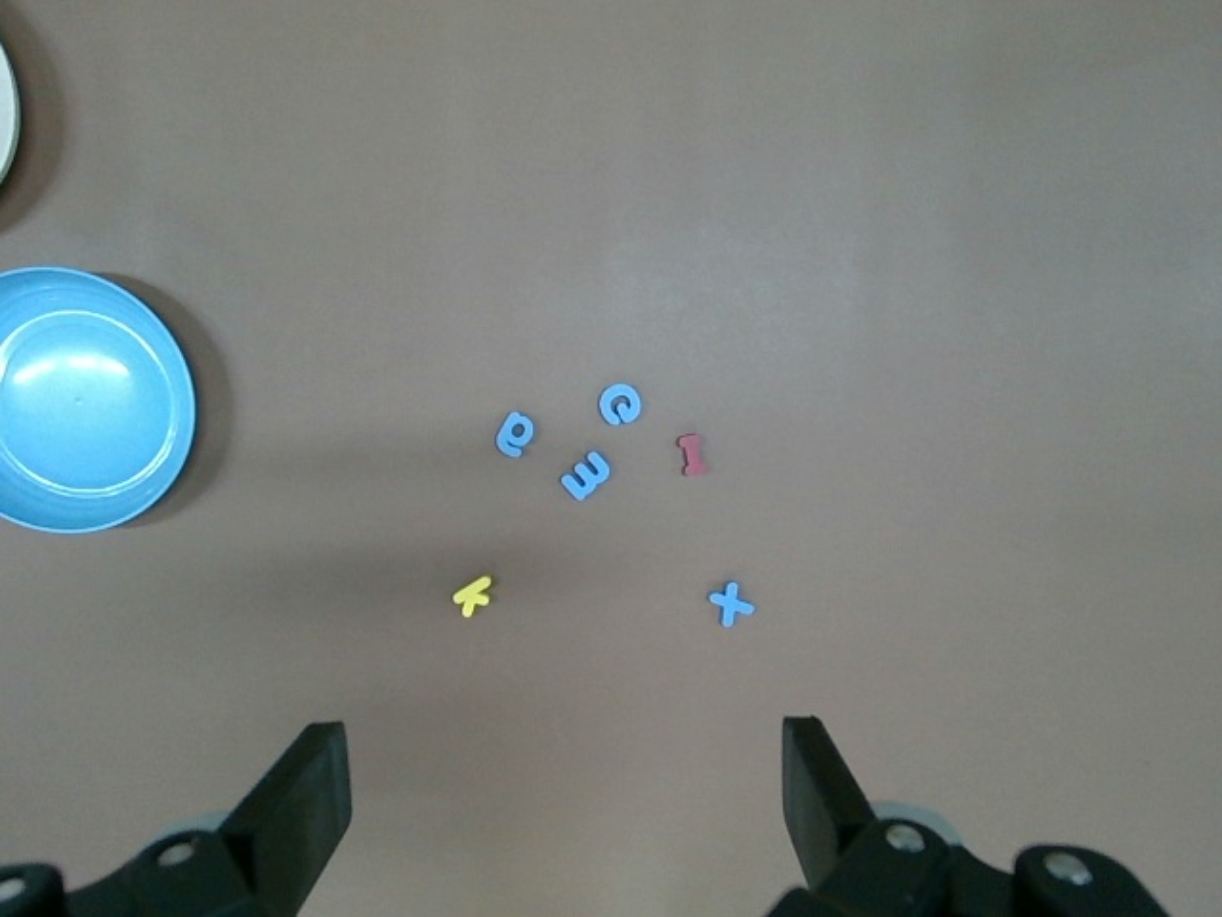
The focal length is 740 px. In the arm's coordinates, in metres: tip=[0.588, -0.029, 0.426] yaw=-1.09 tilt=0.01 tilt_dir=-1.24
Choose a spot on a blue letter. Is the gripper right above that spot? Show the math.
Blue letter: at (583, 478)
Where the gripper would land: (590, 474)
Offset right in the picture ≈ -0.005 m
Offset up in the picture ≈ -0.003 m
Picture right, in the arm's axes = (cos(yaw), sin(yaw)) = (cos(-1.09), sin(-1.09)) = (0.462, -0.887)
Picture up, in the arm's axes = (-sin(yaw), cos(yaw)) = (0.887, 0.462)
Move = offset right · picture right + offset up · picture up = -0.005 · (0.462, -0.887) + (-0.003) · (0.887, 0.462) = (-0.005, 0.003) m
New position = tip + move = (0.588, -0.029) + (-0.005, 0.003) = (0.583, -0.026) m
Length of the move = √((-0.005)² + 0.003²) = 0.006 m
Lined up (within 0.02 m)? 0.006 < 0.02, so yes
